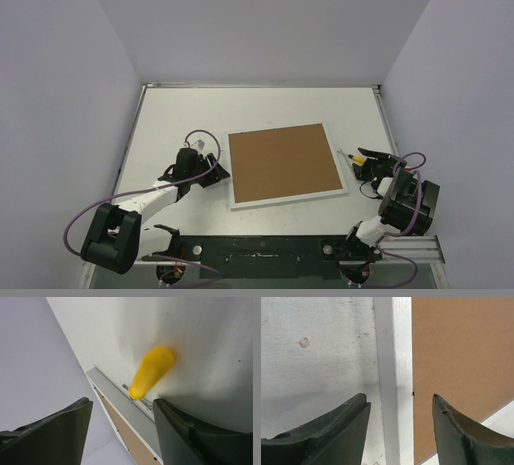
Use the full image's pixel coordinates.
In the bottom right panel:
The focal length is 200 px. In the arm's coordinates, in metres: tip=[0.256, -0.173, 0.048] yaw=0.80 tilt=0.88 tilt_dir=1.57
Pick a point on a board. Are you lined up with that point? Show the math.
Board: at (480, 330)
Going straight down, the gripper lands at: (370, 383)
Error right in the picture ≈ 0.132 m
Error up in the picture ≈ 0.039 m
Picture right, in the arm's axes = (cos(yaw), sin(yaw)) = (cos(0.80), sin(0.80)) = (0.697, 0.717)
Picture up, in the arm's axes = (-sin(yaw), cos(yaw)) = (-0.717, 0.697)
Move = error right * picture right + error up * picture up = 0.132 * (0.697, 0.717) + 0.039 * (-0.717, 0.697) = (0.064, 0.122) m
Target = tip + move = (0.256, -0.173) + (0.064, 0.122) = (0.320, -0.051) m
Length of the move = sqrt(0.064^2 + 0.122^2) = 0.138 m
Lined up (within 0.02 m)? 0.138 >= 0.02, so no
